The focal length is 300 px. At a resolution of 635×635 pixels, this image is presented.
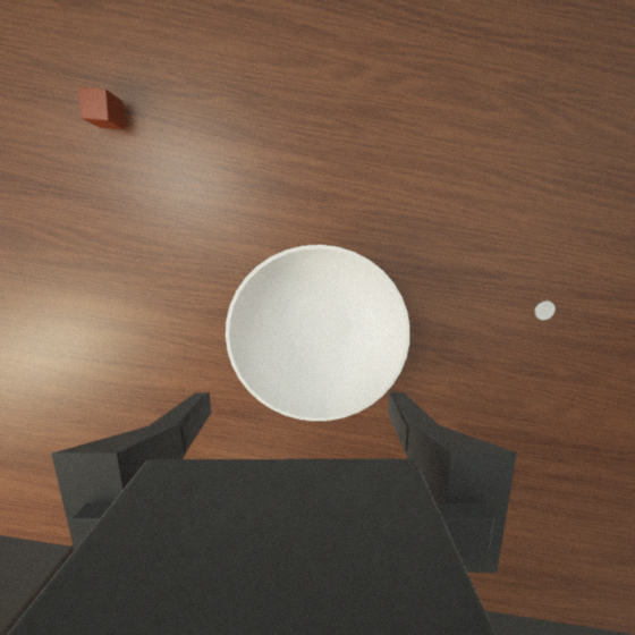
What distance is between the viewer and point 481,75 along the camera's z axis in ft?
0.913

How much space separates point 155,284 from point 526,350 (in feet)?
1.375

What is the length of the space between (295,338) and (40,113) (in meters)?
0.330

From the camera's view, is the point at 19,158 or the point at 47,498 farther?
the point at 47,498

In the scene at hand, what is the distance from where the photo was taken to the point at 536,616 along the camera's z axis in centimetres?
43.9

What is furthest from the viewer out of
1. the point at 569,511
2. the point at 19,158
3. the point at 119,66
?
the point at 569,511

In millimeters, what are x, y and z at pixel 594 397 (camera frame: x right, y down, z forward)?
(325, 94, 355)

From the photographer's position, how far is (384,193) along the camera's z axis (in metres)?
0.304

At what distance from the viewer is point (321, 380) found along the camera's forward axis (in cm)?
33.9

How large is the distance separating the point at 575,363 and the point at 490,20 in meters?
0.354

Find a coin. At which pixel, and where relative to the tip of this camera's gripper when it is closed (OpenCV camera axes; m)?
(544, 310), offset (0.256, -0.052, 0.172)

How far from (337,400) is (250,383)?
0.094 metres

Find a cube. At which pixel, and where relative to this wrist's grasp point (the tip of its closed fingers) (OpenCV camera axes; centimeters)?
(101, 108), offset (-18.1, -22.9, 11.1)

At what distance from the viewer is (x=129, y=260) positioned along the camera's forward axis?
323 mm

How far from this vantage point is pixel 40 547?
119.6 centimetres

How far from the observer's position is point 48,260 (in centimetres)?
32.4

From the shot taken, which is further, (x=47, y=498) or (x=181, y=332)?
(x=47, y=498)

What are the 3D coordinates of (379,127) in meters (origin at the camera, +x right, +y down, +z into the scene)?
(0.059, -0.182, 0.290)

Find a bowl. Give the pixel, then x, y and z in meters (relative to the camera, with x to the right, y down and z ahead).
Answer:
[318,332], at (0.001, 0.017, 0.336)

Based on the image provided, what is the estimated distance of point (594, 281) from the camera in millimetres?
322
